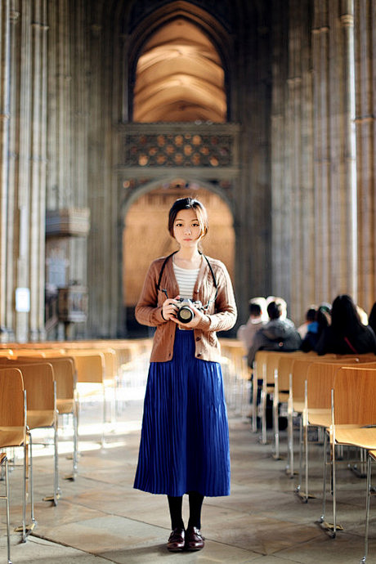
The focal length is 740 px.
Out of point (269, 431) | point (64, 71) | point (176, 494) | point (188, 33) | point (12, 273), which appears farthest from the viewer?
point (188, 33)

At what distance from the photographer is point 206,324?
12.2 feet

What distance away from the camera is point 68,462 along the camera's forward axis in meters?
6.39

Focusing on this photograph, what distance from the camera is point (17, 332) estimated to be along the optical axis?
727 inches

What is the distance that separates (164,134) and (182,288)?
23616 millimetres

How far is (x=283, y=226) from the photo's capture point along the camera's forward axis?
25.5m

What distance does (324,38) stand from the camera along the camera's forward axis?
62.0 ft

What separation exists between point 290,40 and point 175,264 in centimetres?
2089

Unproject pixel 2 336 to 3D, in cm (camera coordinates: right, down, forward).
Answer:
(-378, 111, 1505)

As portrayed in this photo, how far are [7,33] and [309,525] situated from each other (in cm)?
1360

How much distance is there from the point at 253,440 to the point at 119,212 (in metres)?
19.6

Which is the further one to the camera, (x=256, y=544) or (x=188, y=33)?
(x=188, y=33)

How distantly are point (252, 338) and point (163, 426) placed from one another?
521 centimetres

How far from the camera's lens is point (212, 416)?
3785mm

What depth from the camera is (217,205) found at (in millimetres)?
35594

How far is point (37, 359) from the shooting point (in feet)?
18.0

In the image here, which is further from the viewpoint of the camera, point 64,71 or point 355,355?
point 64,71

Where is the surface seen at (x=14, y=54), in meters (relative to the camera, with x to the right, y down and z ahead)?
(-4.46, -5.85, 18.94)

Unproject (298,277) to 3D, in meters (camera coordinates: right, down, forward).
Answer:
(3.38, -0.14, 22.52)

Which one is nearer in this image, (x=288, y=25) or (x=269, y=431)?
(x=269, y=431)

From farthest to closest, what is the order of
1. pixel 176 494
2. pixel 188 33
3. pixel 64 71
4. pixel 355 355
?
pixel 188 33 → pixel 64 71 → pixel 355 355 → pixel 176 494

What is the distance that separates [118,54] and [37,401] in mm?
24624

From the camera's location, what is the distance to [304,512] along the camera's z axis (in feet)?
15.0
